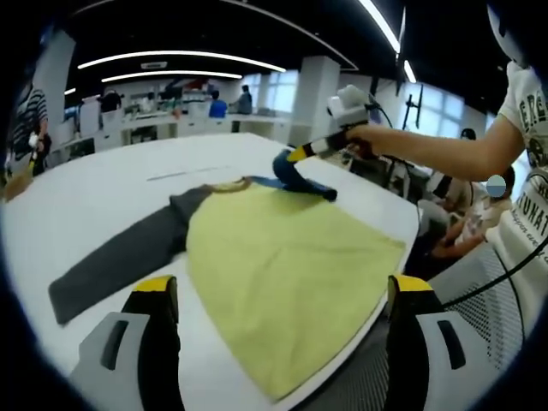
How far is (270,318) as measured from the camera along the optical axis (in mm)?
175

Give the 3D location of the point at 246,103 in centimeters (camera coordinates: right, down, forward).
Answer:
(-95.0, -266.2, 433.8)

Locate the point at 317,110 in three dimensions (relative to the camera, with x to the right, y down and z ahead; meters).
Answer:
(0.859, -2.204, 3.921)

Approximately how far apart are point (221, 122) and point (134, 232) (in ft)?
7.884

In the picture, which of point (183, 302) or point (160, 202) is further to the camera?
point (160, 202)

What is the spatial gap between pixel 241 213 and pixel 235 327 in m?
0.221

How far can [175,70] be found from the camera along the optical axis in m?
3.977

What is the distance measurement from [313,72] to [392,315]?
4.877 meters

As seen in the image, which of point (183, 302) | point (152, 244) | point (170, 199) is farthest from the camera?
point (170, 199)

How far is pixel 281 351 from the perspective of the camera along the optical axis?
14.0 centimetres

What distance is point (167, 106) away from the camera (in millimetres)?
4182

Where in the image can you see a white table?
[94,189]

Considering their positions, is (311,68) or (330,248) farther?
(311,68)

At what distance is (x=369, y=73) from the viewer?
3549 mm

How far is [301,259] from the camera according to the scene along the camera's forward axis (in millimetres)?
268

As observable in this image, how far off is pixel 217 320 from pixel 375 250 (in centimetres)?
29.3

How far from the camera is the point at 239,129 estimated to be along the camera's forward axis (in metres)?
3.637

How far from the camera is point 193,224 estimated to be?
0.285m
